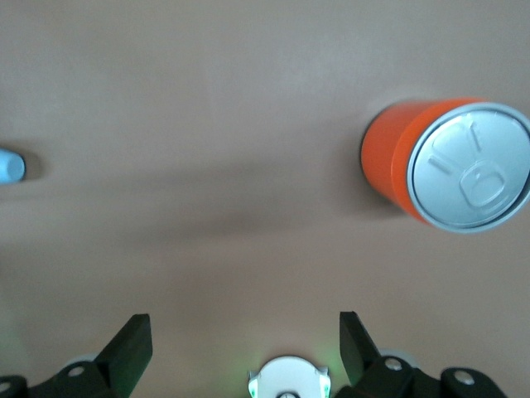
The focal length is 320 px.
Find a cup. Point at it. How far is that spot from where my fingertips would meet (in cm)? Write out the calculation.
Where the fingertips would meet: pixel (245, 317), depth ≈ 16.4 cm
Cup: pixel (11, 167), depth ≈ 57.7 cm
Forward = object depth − fingertip depth = 57.7 − 16.4 = 41.3 cm
Right of the fingertips ≈ -45.5 cm
Down from the fingertips ≈ -11.9 cm
Distance = √(forward² + right² + down²) = √(41.3² + (-45.5)² + (-11.9)²) = 62.6 cm
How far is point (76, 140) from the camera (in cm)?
60.3
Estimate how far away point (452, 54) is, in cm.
54.2
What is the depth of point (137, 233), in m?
0.65
